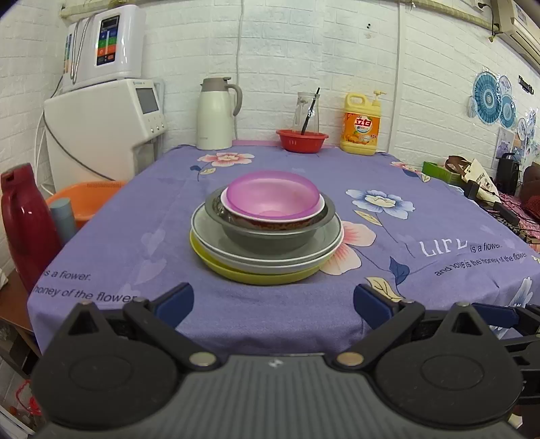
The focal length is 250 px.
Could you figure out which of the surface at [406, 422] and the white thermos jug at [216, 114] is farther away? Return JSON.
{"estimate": "white thermos jug at [216, 114]"}
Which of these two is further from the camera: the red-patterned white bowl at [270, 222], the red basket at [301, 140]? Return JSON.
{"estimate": "red basket"}
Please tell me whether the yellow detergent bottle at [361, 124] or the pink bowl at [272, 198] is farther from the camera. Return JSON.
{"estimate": "yellow detergent bottle"}
